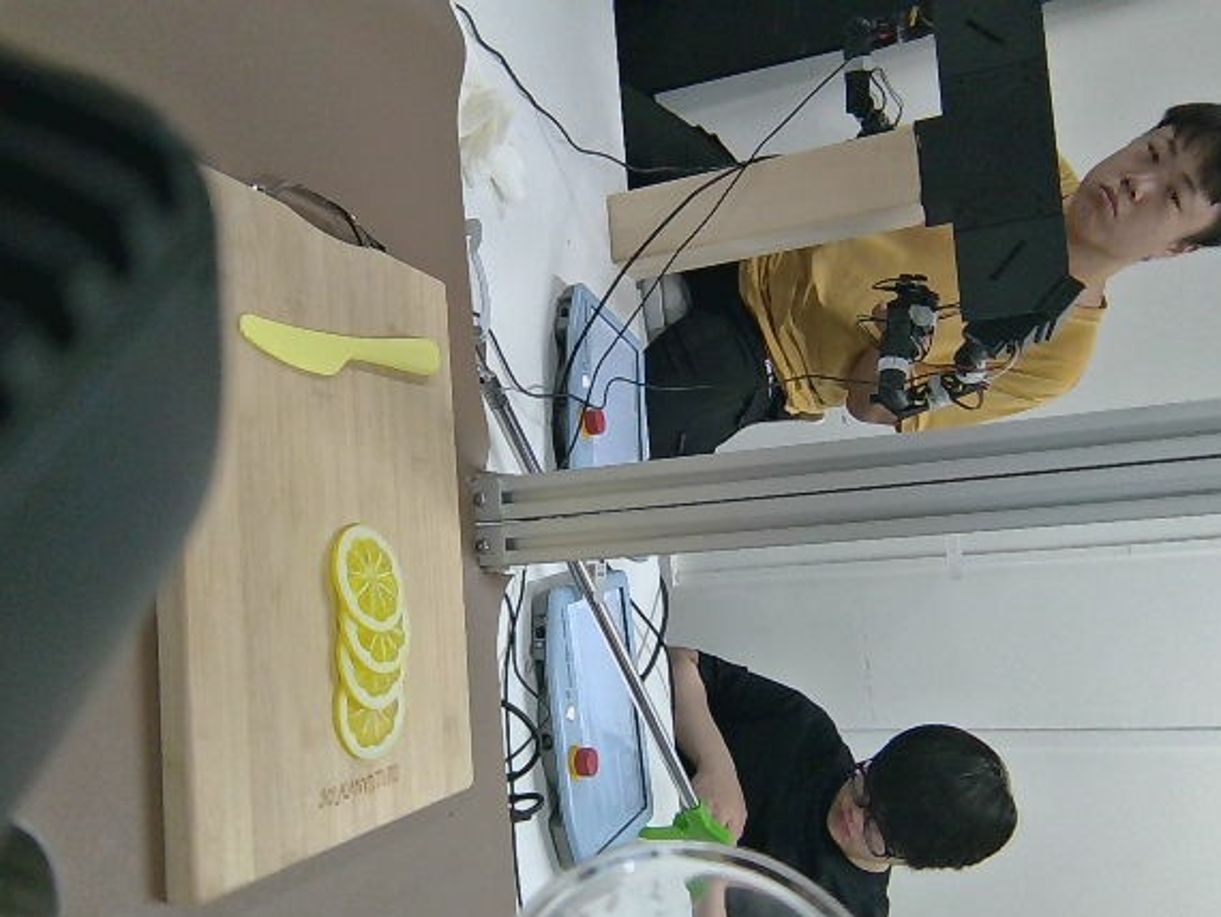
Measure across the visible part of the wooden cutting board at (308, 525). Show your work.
Actual span ≈ 32.5 cm
Edges: (298, 216), (319, 852)
Span in the image = √((319 - 298)² + (852 - 216)²) = 636 px
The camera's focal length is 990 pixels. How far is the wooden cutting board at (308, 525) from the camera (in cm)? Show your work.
Depth = focal length · actual span / span in the image = 990 · 32.5 / 636 = 50.6 cm
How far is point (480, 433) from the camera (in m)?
0.70
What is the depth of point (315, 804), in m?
0.49
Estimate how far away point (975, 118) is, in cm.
115.1
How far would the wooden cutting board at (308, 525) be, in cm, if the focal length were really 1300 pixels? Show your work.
Depth = focal length · actual span / span in the image = 1300 · 32.5 / 636 = 66.4 cm
